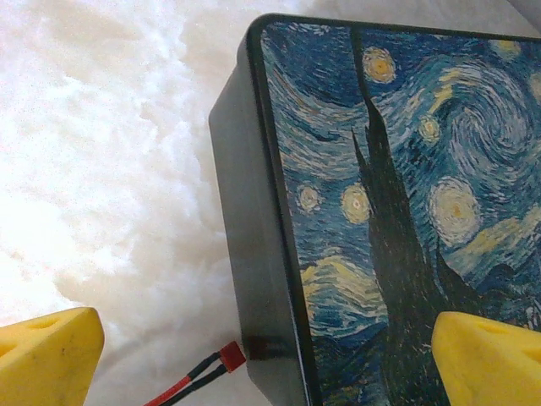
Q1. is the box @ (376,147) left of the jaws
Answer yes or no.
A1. No

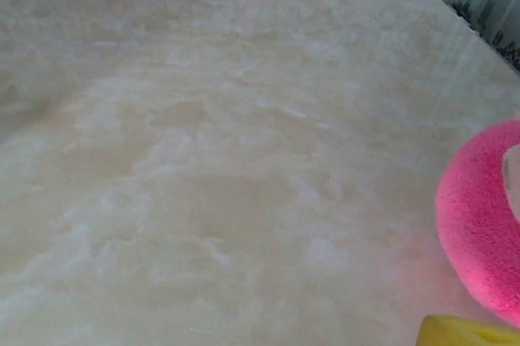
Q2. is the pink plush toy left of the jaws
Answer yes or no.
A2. No

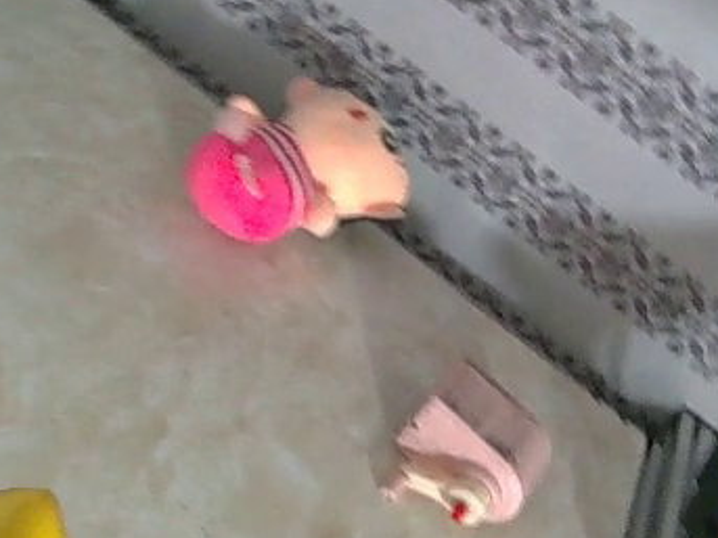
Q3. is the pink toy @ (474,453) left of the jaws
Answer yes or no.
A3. No

